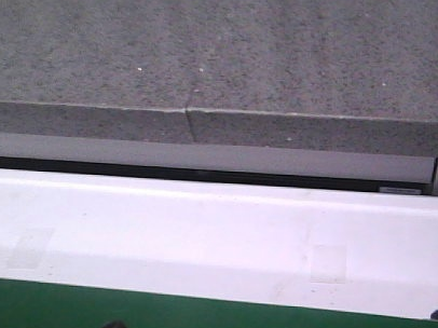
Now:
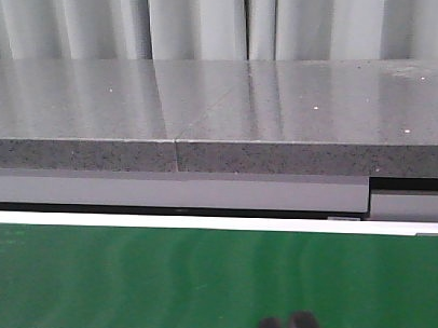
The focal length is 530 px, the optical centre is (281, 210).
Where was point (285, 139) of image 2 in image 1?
[329, 110]
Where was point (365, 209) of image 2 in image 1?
[427, 181]
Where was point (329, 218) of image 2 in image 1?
[381, 190]
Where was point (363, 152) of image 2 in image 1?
[433, 132]
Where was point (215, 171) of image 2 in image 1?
[239, 144]
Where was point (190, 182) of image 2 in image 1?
[209, 151]
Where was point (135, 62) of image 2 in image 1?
out of view
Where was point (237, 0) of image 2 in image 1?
out of view
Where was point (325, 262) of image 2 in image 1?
out of view
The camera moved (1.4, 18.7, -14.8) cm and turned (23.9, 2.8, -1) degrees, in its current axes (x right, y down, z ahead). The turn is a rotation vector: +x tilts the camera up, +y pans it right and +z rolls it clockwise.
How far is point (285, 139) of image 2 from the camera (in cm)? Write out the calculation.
Match in image 1: (329, 110)
Lens distortion: small
Without the rotation = (329, 110) rotated by (-23.9, -2.8, 1) degrees = (303, 335)
Parallax in y = 335 − 139 = 196 px
Pixels from centre = 335 − 210 = 125 px
Depth = (focal length × move down − pixels from centre × move ahead) / parallax = (530 × 18.7 − 125 × (-14.8)) / 196 = (9911 − (-1850)) / 196 = 11761 / 196 = 60.0 cm
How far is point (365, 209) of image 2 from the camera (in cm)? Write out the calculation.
Match in image 1: (427, 181)
Lens distortion: small
Without the rotation = (427, 181) rotated by (-23.9, -2.8, 1) degrees = (407, 412)
Parallax in y = 412 − 209 = 203 px
Pixels from centre = 412 − 210 = 202 px
Depth = (focal length × move down − pixels from centre × move ahead) / parallax = (530 × 18.7 − 202 × (-14.8)) / 203 = (9911 − (-2989.6)) / 203 = 12900.6 / 203 = 63.5 cm
